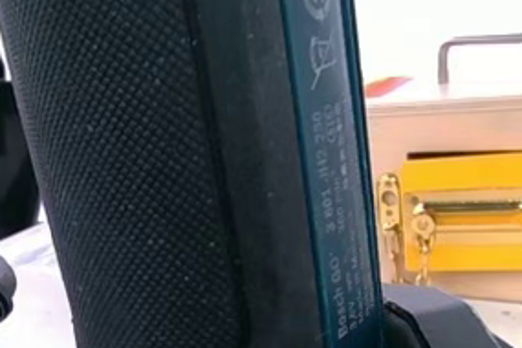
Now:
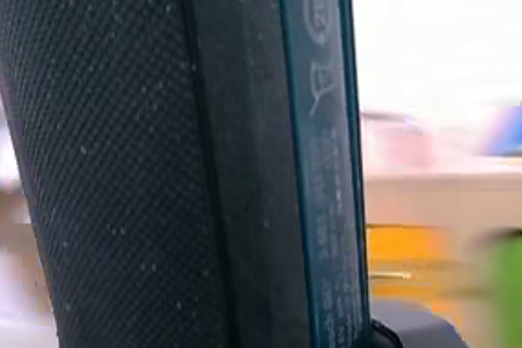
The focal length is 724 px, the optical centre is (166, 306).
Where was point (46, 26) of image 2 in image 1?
on the gripper
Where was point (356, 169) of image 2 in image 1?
on the gripper
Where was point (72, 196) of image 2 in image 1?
on the gripper
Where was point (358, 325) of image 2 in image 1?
on the gripper
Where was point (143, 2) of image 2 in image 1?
on the gripper
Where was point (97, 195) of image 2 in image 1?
on the gripper
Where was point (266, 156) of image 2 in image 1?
on the gripper
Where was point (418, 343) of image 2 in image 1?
on the gripper
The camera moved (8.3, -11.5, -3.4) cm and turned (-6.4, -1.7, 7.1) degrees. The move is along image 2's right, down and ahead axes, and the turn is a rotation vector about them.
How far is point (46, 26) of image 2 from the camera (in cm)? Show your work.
Match in image 1: it moves with the camera, so can't triangulate
Estimated depth: about 6.1 cm
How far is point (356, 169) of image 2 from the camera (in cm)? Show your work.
Match in image 1: it moves with the camera, so can't triangulate
Estimated depth: about 7.1 cm
